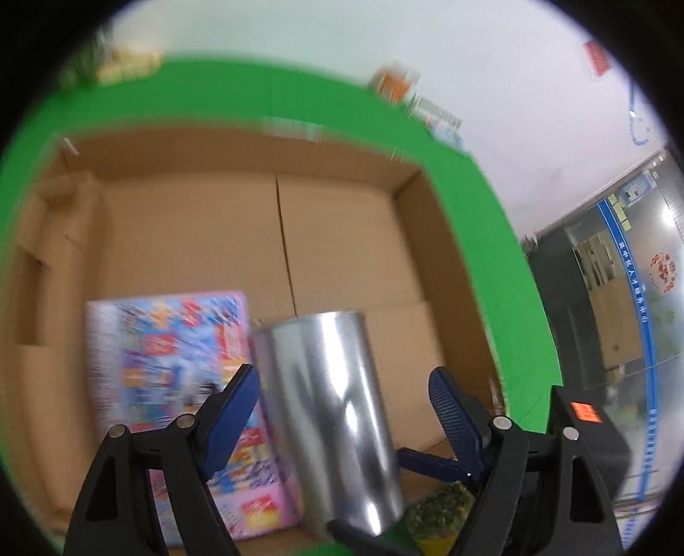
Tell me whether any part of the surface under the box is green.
Yes, the surface under the box is green.
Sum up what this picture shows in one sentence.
A black gripper is held over an open cardboard box with a shiny metal cylinder and a colourful printed item inside, on a green surface.
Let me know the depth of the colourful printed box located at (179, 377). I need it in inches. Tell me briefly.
Looks like 5.5 in.
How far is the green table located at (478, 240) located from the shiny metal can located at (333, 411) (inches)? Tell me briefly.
Somewhere around 17.4 in.
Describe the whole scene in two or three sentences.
An open brown cardboard box sits on a green surface next to a pale wall, holding a shiny silver cylinder and a flat, brightly printed item. Two dark gripper fingers reach in from the bottom of the view. On the right there is a glass door or window with a blue strip across it.
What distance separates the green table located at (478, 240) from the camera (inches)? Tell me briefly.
Close to 17.5 in.
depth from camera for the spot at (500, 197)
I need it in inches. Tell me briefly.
The depth is 46.9 in.
